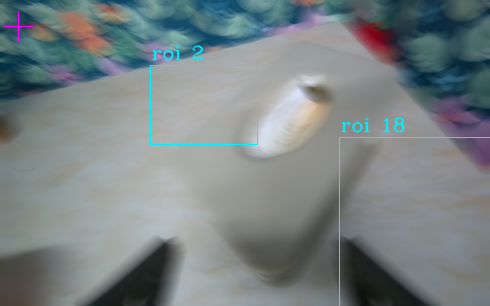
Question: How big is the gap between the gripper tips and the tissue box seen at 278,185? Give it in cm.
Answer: About 3.9 cm

